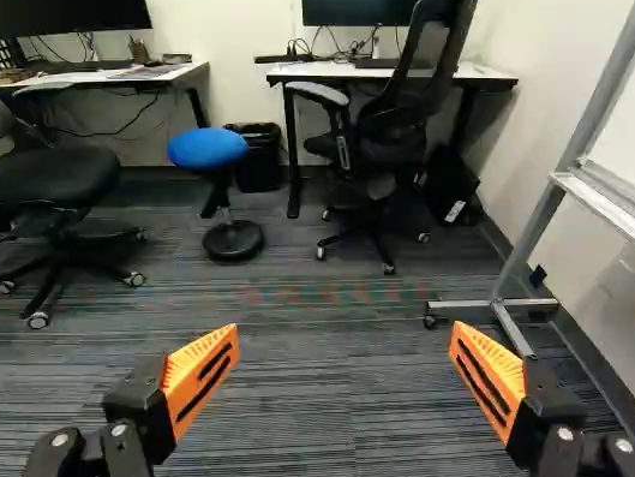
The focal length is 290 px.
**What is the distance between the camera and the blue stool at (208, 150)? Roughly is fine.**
The depth is 1.2 metres.

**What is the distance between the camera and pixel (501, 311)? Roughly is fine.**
The depth is 1.1 metres.

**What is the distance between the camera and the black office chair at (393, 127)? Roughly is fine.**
The depth is 1.1 metres.

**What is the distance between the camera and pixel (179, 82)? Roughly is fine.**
The depth is 1.5 metres.

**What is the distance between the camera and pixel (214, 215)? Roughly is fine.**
The depth is 1.9 metres.

